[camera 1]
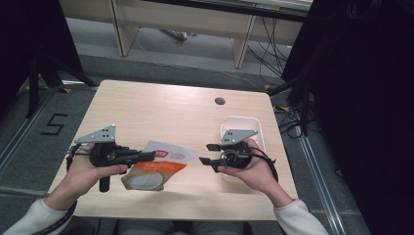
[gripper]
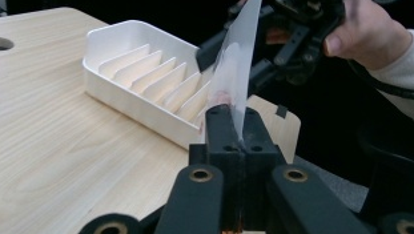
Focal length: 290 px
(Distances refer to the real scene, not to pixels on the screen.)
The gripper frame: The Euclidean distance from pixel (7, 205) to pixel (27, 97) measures 0.17 m.
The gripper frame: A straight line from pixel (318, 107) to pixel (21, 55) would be 1.07 m long.
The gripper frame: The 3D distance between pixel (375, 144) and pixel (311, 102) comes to 0.79 m.
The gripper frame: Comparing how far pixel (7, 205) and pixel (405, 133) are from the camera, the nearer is pixel (7, 205).
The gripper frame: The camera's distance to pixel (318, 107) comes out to 1.21 m.
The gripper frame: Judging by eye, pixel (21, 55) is 0.47 m from the camera.
